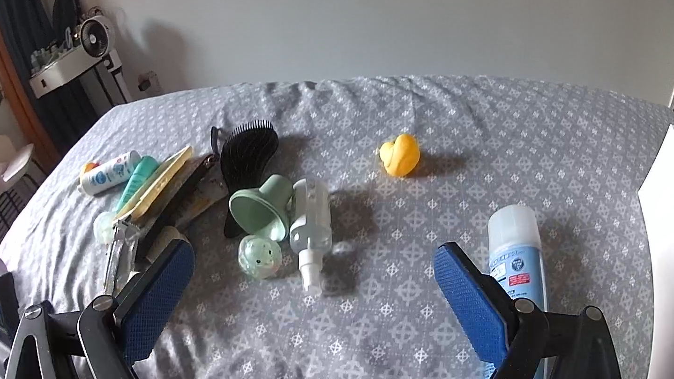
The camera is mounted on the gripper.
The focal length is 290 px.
Prompt: To slide the green funnel-shaped cup toward the yellow duck, which way should I push it, left or right, from the camera's view?
Response: Right

Prompt: Asked which side of the green funnel-shaped cup the yellow duck is on, which answer would be the truth, right or left?
Response: Right

